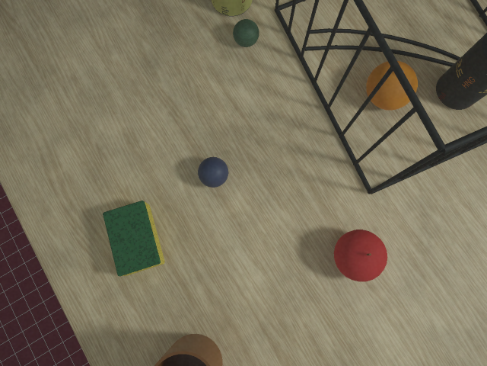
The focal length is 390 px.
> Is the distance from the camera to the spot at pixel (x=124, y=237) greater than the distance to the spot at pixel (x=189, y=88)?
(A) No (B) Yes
(A) No
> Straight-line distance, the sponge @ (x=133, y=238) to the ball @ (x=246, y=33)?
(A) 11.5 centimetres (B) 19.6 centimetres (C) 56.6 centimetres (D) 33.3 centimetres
(D) 33.3 centimetres
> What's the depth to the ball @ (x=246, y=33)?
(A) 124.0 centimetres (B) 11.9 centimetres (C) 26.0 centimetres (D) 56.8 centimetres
(D) 56.8 centimetres
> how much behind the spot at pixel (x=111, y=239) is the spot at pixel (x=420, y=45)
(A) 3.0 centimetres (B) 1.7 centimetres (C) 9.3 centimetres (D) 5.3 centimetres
(C) 9.3 centimetres
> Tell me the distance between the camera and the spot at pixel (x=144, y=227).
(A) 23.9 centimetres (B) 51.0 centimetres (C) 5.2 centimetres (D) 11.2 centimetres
(B) 51.0 centimetres
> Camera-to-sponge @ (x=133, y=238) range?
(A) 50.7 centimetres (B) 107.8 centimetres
(A) 50.7 centimetres
